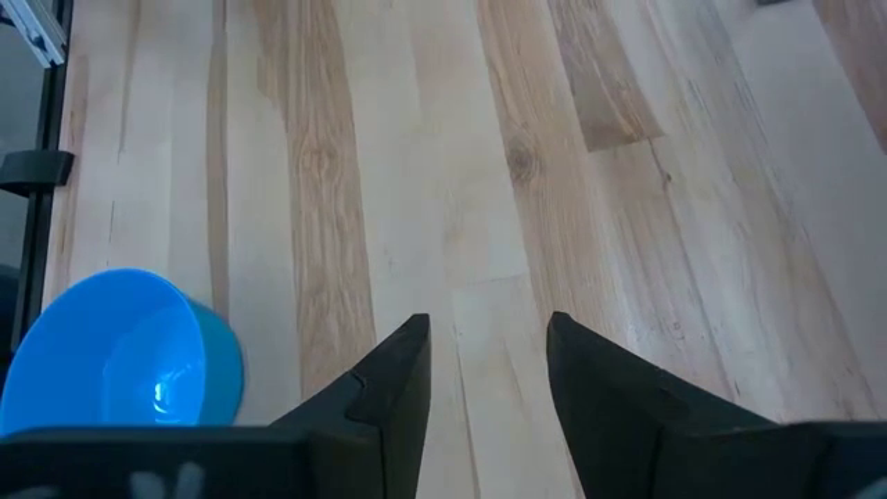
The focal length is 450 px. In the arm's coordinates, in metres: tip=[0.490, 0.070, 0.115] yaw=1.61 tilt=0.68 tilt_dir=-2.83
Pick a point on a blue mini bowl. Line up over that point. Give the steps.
Blue mini bowl: at (128, 358)
Spot straight below the gripper: (520, 358)
Error right in the picture ~ -0.230 m
Error up in the picture ~ 0.001 m
Picture right, in the arm's axes = (cos(yaw), sin(yaw)) = (cos(1.61), sin(1.61)) = (-0.039, 0.999)
Picture up, in the arm's axes = (-sin(yaw), cos(yaw)) = (-0.999, -0.039)
Move = error right * picture right + error up * picture up = -0.230 * (-0.039, 0.999) + 0.001 * (-0.999, -0.039) = (0.008, -0.230) m
Target = tip + move = (0.490, 0.070) + (0.008, -0.230) = (0.498, -0.160) m
Distance to move = sqrt(0.008**2 + (-0.230)**2) = 0.230 m
Lined up before moving (within 0.02 m)? 0.230 >= 0.02, so no
